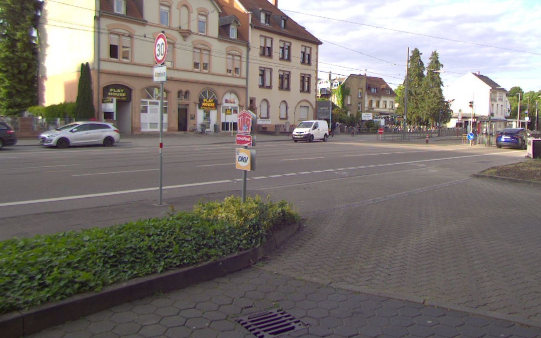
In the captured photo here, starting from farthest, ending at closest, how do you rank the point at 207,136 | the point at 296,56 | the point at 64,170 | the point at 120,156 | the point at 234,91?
the point at 296,56
the point at 234,91
the point at 207,136
the point at 120,156
the point at 64,170

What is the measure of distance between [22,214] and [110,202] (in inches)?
61.2

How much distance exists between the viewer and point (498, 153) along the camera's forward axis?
24322 millimetres

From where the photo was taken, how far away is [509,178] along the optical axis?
1187 centimetres

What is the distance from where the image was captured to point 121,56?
3483cm

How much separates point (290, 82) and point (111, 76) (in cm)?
2191

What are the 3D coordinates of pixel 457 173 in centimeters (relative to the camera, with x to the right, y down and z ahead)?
(642, 15, 1392)

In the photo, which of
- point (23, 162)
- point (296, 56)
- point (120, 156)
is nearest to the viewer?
point (23, 162)

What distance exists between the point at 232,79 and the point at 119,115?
38.6 ft

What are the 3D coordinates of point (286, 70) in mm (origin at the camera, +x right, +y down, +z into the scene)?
(1893, -11313, 49067)

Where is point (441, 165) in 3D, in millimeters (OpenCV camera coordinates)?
(7203, -131, 17068)

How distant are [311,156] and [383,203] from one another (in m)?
10.5

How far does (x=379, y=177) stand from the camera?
1299 cm

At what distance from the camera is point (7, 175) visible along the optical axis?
11.9 m

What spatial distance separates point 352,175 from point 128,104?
2716 cm

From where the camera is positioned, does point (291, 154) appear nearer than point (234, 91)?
Yes

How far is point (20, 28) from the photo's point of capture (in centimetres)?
3932

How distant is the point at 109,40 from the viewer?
34.0 meters

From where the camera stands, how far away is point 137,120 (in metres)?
36.2

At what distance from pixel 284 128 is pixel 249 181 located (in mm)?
33543

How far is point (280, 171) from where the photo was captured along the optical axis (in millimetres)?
14335

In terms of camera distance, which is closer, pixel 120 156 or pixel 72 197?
pixel 72 197

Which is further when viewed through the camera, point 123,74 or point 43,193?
point 123,74
